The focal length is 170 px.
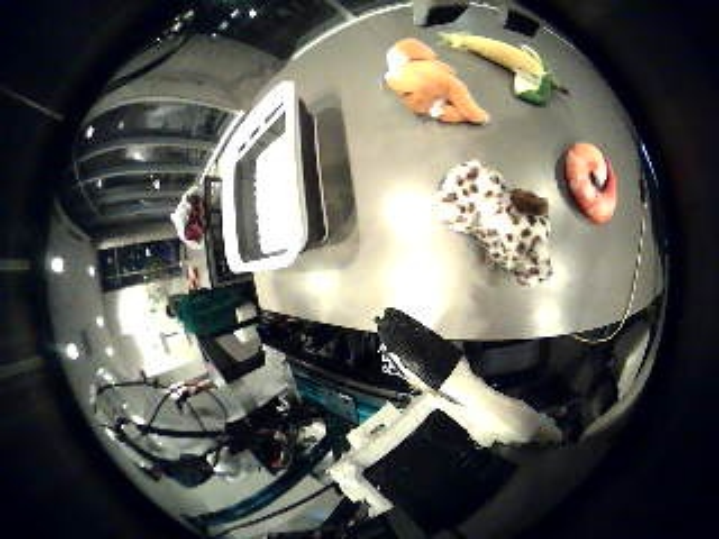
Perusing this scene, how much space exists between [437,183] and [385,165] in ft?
0.320

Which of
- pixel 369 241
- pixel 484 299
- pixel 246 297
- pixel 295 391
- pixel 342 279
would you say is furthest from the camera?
pixel 246 297

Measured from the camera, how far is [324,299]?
0.392 m

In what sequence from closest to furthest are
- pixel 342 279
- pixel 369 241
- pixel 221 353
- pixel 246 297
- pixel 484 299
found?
pixel 484 299
pixel 369 241
pixel 342 279
pixel 221 353
pixel 246 297

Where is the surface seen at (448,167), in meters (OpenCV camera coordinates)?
(0.141, -0.153, 0.217)

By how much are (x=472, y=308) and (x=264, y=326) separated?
1460 mm

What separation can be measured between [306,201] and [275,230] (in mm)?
201

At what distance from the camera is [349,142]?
0.298m

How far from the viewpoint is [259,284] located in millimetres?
559

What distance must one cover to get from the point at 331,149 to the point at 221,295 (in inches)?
83.51

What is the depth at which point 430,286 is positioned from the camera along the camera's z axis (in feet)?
0.858

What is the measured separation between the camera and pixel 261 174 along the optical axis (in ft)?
1.366

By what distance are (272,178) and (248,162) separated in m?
0.125

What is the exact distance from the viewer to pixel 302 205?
234mm

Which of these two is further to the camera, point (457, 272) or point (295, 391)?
point (295, 391)

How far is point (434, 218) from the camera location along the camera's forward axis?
0.243 metres

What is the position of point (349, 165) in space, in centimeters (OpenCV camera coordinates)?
(-1.5, -20.3, 30.7)

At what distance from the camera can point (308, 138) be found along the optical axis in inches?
10.82

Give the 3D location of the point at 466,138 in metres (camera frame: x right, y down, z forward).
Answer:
(0.170, -0.200, 0.191)

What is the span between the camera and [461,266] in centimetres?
23.1

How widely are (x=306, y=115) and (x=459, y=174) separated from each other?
32.5 centimetres

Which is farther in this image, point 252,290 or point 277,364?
point 252,290

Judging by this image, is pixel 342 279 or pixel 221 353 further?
pixel 221 353
